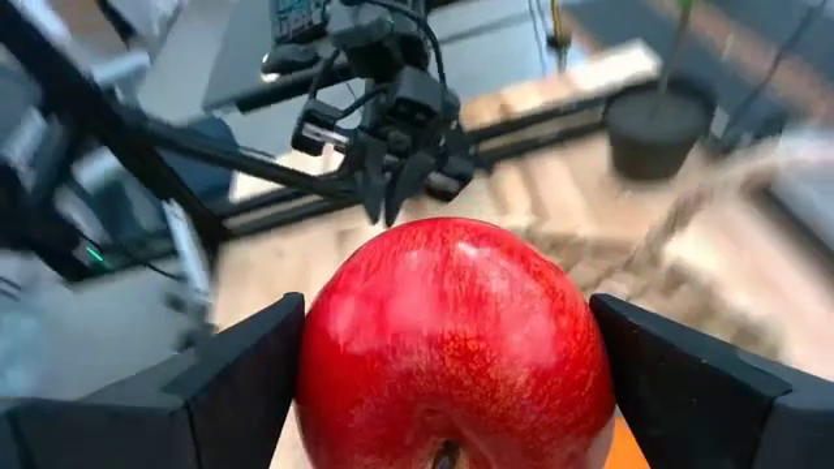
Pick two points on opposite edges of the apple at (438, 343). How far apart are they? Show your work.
Real size: about 6.4 cm
Opposite edges: (302, 343), (602, 343)
Size in pixels = 602 - 302 = 300 px
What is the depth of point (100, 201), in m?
1.031
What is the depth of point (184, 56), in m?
3.142
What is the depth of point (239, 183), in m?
0.752
